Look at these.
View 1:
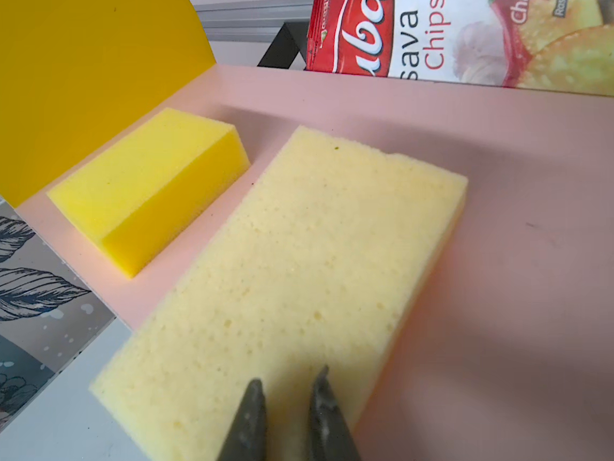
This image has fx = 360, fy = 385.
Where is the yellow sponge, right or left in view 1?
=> left
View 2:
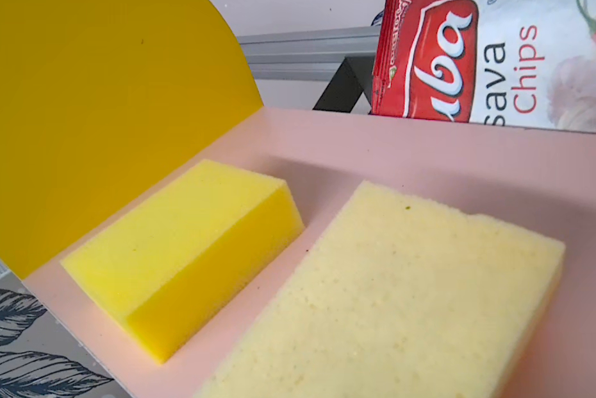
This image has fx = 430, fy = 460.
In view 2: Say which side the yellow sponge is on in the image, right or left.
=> left
